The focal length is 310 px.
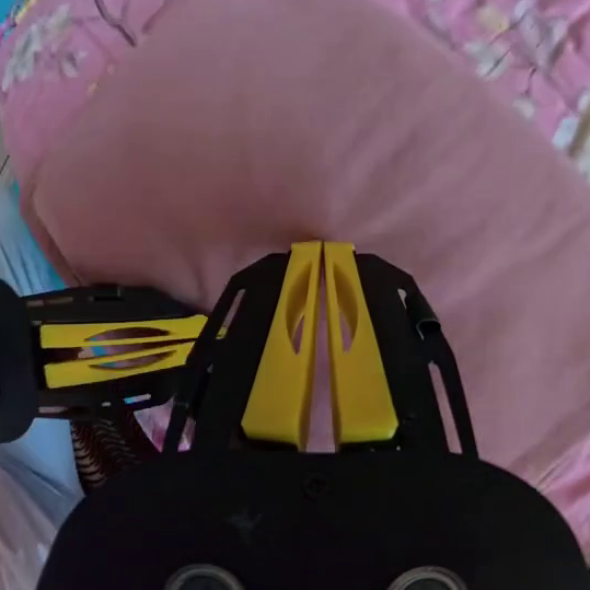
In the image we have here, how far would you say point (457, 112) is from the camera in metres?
0.143

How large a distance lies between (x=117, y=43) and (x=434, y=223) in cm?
29.1

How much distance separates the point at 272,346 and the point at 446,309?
0.114 metres

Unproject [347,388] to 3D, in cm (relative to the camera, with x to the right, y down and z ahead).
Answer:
(1.2, 2.2, 7.1)

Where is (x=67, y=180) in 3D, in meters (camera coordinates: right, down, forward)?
(-0.179, -0.080, 0.191)

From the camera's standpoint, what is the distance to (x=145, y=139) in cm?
17.0

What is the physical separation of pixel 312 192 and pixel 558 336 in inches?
6.74

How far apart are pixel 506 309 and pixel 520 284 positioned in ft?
0.056

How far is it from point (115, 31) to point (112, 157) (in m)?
0.140

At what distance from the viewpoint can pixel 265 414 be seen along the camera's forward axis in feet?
0.220

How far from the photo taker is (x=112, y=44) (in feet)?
0.598

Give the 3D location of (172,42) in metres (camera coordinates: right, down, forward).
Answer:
(-0.094, -0.175, 0.162)

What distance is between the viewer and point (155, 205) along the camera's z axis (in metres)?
0.173

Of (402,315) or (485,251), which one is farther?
(485,251)

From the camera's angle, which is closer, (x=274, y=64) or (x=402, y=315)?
(x=402, y=315)

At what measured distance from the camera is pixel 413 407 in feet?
0.213

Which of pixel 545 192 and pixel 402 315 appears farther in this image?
pixel 545 192

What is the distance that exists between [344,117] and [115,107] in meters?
0.168

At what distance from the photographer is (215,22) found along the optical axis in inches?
6.18

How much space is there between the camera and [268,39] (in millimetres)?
155

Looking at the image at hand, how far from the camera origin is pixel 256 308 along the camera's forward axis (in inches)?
3.56
